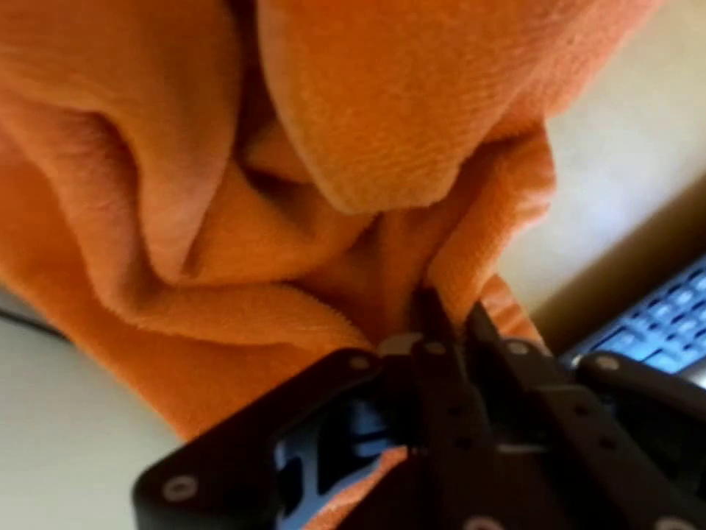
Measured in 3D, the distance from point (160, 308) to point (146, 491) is 3.0 inches.
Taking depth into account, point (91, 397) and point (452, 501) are 12.8 inches apart.
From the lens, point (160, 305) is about 5.9 inches away.
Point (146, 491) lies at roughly 3.2 inches from the camera.
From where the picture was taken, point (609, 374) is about 4.6 inches away.
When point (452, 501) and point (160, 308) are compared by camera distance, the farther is point (160, 308).
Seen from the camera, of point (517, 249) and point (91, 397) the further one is point (91, 397).
